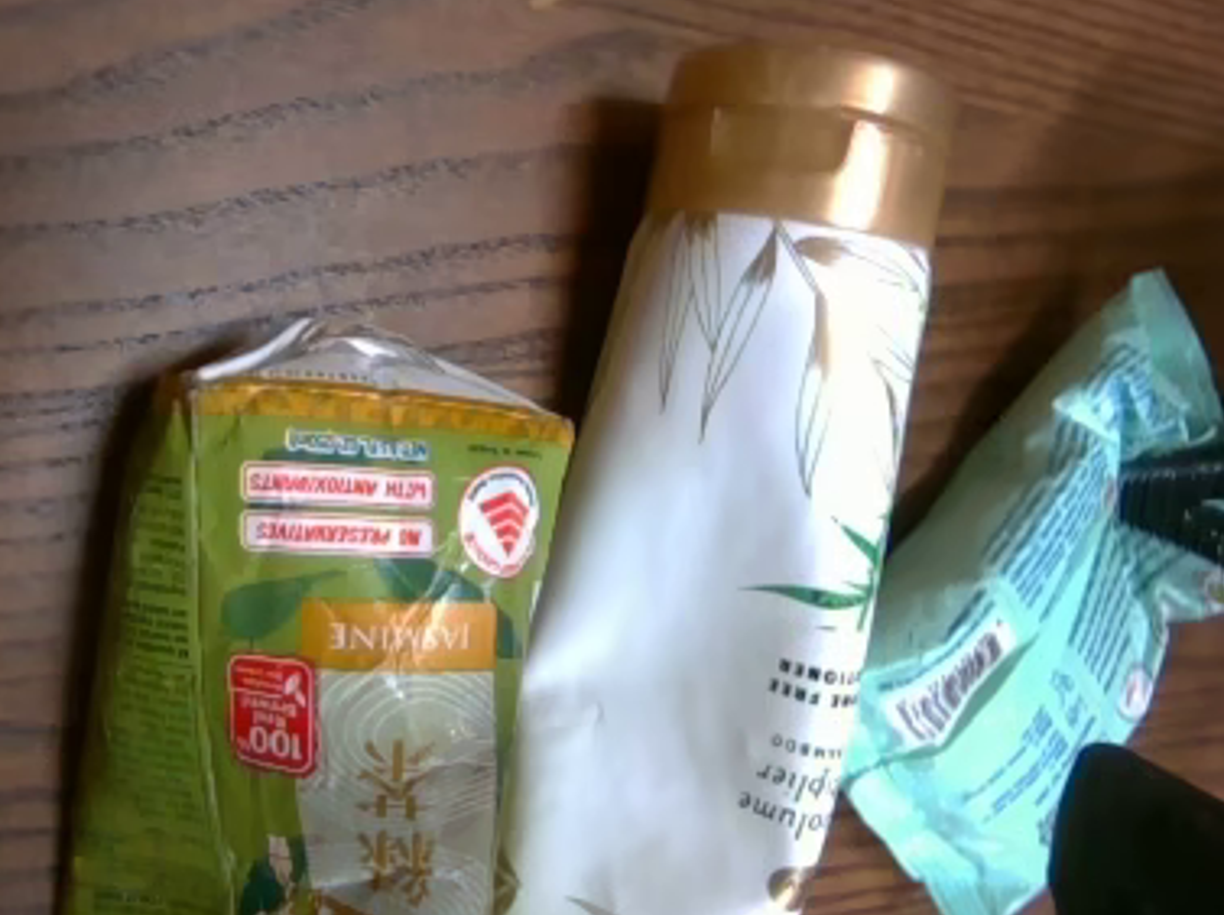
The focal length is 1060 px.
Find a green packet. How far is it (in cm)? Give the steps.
Location: (352, 472)
Endpoints: (102, 651), (512, 719)
Apparent size = √((512 - 102)² + (719 - 651)²) = 416 px
Real size ≈ 5.6 cm
Depth = focal length × real size / apparent size = 1060 × 5.6 / 416 = 14.3 cm
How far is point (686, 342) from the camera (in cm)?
16.4
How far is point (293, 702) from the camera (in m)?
0.131
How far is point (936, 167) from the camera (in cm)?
16.8
